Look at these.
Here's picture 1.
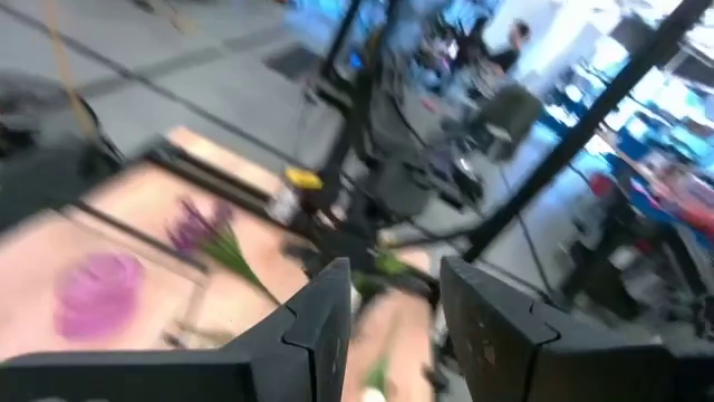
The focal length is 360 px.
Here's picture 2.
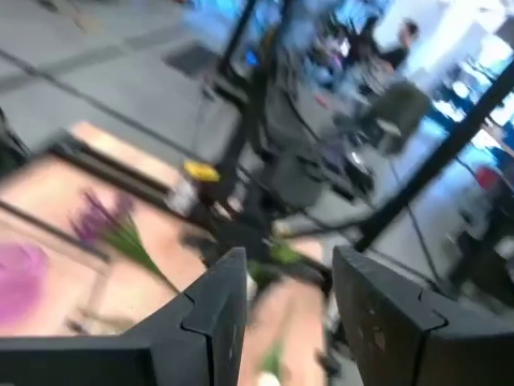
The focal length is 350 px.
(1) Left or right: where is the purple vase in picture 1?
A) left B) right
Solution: A
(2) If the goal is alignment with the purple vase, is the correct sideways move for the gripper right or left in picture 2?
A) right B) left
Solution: B
